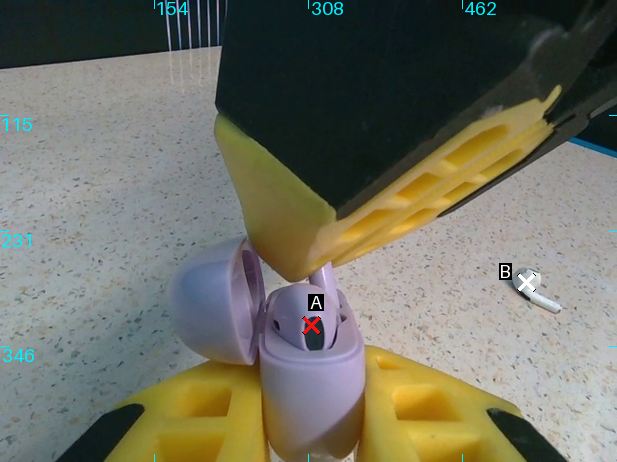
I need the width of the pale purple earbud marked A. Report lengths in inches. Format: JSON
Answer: {"estimate_in": 0.6}
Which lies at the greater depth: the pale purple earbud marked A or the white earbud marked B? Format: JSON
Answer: {"estimate": "white earbud"}
